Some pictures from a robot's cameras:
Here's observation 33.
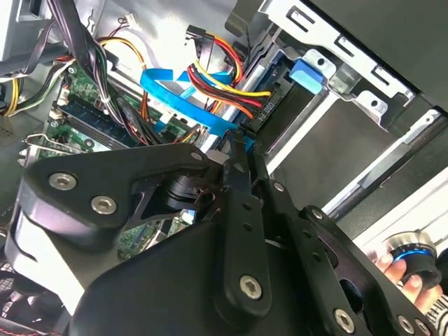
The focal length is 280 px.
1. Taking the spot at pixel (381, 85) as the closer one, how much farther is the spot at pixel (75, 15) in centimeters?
3.6 cm
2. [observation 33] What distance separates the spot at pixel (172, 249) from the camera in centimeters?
7.1 cm
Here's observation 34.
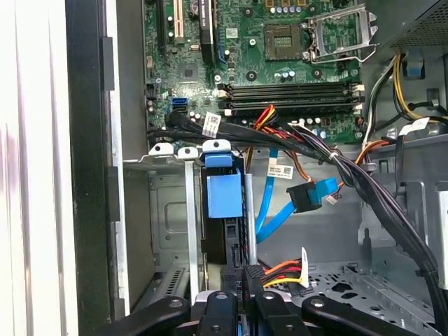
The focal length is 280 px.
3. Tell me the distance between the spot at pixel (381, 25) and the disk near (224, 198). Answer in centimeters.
25.7 cm
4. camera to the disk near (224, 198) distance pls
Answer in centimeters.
17.2 cm
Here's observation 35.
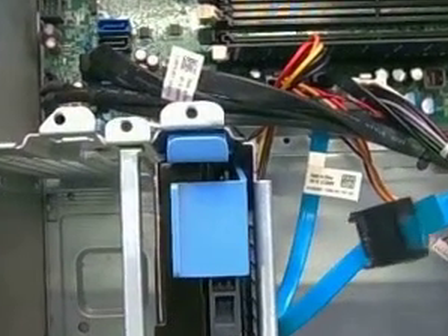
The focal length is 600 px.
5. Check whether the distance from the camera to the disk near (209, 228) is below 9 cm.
No
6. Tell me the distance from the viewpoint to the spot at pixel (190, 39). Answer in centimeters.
30.8 cm
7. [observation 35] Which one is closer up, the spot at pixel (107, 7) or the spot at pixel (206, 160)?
The spot at pixel (206, 160)
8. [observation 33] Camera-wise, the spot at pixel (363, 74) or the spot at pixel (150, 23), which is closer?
The spot at pixel (363, 74)
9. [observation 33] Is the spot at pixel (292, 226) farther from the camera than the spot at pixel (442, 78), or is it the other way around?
The spot at pixel (442, 78)
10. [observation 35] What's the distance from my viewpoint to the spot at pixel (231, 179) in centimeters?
17.3 cm
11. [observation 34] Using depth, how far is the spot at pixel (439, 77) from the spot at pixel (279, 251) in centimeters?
28.0 cm
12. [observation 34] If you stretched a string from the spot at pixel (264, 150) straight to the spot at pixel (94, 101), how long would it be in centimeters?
20.9 cm
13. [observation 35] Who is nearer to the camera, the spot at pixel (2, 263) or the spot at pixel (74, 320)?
The spot at pixel (2, 263)
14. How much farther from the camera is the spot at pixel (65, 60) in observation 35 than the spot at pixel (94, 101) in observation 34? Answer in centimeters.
14.9 cm
